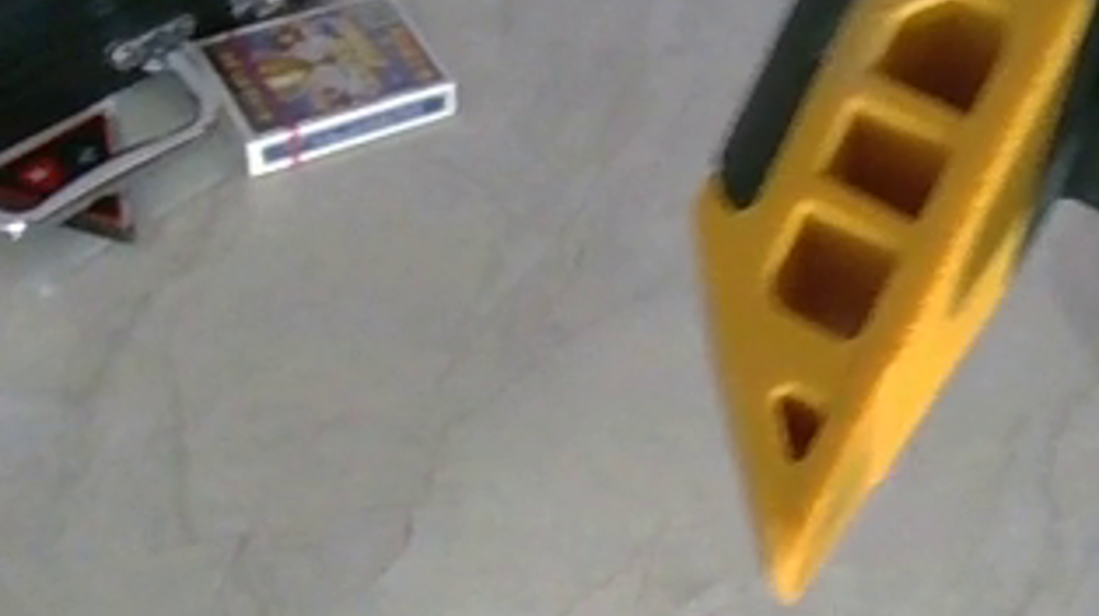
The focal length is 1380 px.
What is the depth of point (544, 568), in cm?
47.3
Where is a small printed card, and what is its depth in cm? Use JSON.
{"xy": [327, 78], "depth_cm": 54.4}
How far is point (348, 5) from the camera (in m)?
0.567
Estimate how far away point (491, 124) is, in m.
0.574
